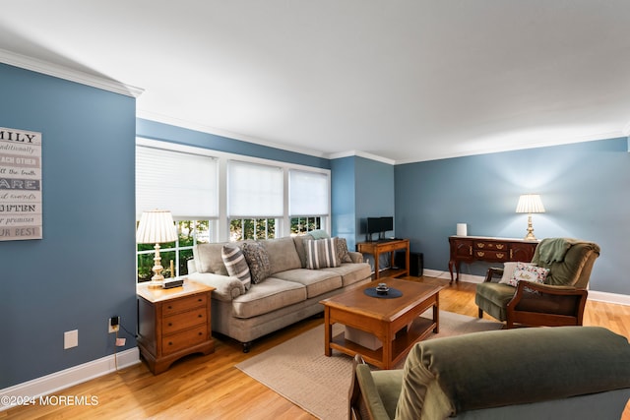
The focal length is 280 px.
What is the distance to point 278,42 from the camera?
74.0 inches

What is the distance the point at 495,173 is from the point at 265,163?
160 inches

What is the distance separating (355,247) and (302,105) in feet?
9.84

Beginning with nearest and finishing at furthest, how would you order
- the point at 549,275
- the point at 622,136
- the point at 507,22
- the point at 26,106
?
the point at 507,22, the point at 26,106, the point at 549,275, the point at 622,136

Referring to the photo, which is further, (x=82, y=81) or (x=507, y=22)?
(x=82, y=81)

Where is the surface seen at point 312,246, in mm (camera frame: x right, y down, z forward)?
(-36, 536, 4145)

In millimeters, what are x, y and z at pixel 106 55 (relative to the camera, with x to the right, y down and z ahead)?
(-1493, -1108, 2021)

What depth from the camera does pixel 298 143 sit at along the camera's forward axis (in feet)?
15.0

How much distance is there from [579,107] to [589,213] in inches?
83.2

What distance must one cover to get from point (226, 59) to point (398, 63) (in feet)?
4.22

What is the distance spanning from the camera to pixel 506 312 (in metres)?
2.86

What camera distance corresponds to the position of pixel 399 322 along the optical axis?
7.80ft

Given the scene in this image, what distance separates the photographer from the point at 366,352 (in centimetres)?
242

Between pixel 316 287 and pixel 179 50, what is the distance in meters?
2.66

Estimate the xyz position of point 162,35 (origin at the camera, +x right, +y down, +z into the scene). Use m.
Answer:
(-0.97, -1.11, 1.79)

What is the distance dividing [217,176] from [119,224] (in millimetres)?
1475

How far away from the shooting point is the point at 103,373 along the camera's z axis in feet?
7.65

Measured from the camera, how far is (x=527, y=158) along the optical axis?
4.73 m

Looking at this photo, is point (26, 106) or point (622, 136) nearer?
point (26, 106)

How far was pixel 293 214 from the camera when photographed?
4.85 metres

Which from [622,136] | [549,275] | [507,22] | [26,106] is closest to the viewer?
[507,22]

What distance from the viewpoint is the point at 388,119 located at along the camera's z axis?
346 cm

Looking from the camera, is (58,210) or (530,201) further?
(530,201)
